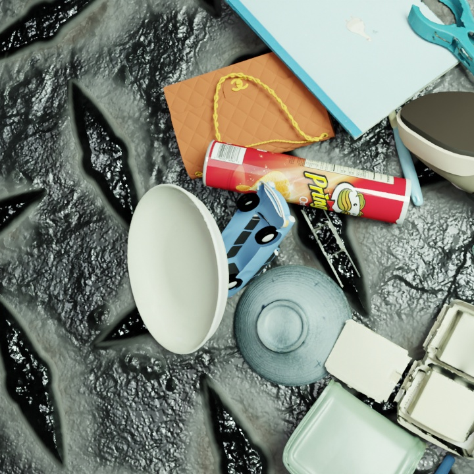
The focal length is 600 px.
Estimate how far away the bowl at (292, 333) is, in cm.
65.4
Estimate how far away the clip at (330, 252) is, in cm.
65.9
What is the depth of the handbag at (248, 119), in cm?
68.5
